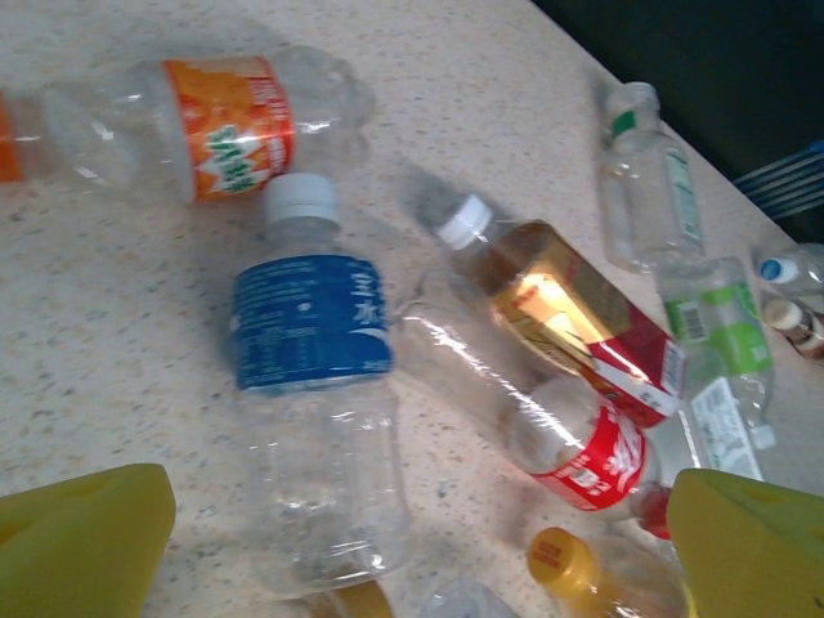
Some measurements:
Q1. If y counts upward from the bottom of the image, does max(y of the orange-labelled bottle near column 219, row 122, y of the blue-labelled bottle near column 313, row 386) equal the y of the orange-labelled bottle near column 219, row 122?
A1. Yes

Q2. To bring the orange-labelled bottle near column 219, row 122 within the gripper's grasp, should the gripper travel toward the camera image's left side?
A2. Yes

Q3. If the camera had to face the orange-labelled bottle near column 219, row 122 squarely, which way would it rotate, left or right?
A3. Left

